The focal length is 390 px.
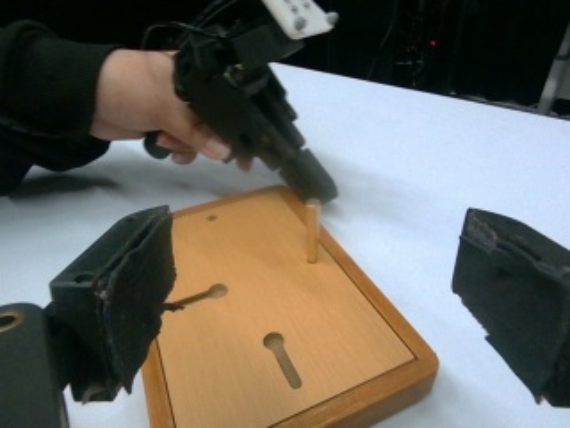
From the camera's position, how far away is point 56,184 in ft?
1.139

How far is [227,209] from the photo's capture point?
273mm

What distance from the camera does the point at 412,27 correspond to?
189.0 centimetres

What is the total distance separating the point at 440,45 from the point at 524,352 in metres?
2.078

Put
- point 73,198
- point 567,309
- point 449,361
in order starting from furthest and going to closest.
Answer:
1. point 73,198
2. point 449,361
3. point 567,309

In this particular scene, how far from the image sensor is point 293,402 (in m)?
0.158

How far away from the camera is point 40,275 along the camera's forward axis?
0.252 meters

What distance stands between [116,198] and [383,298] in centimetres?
23.6

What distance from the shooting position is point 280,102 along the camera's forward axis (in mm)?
272

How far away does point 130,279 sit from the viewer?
71 millimetres

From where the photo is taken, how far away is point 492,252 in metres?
0.082

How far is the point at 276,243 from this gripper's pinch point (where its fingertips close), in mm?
130

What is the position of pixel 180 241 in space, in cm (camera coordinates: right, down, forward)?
(-6.7, 1.8, 24.8)

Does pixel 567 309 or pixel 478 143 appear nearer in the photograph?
pixel 567 309

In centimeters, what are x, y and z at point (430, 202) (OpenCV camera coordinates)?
(11.3, -0.9, 30.4)

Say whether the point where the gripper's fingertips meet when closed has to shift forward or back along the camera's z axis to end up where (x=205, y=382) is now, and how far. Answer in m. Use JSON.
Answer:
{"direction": "forward", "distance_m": 0.055}

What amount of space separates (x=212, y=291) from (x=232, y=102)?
0.367 feet

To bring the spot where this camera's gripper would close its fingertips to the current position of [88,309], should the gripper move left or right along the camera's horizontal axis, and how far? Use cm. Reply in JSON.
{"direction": "left", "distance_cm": 3.8}

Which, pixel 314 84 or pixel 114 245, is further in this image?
pixel 314 84

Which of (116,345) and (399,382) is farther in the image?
(399,382)

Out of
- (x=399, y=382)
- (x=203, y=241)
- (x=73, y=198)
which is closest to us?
(x=399, y=382)

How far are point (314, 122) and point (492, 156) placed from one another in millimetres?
185

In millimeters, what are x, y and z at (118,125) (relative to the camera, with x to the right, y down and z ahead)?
(-120, -64, 275)

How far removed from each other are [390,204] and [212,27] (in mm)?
179

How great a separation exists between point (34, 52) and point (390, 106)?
1.215 ft

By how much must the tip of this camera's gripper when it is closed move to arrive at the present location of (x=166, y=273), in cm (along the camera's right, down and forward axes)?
(-3.3, 0.7, -2.4)

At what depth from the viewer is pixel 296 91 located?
1.730 feet
